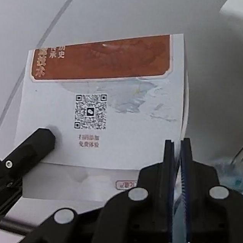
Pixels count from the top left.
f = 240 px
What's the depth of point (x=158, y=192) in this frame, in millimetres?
about 88 mm
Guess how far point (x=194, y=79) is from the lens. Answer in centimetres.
about 44.9 cm
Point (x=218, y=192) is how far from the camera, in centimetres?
about 7.7 cm
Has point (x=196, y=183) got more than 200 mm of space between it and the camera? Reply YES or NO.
NO
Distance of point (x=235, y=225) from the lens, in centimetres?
about 6.0 cm
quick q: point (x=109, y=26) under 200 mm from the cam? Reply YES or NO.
NO
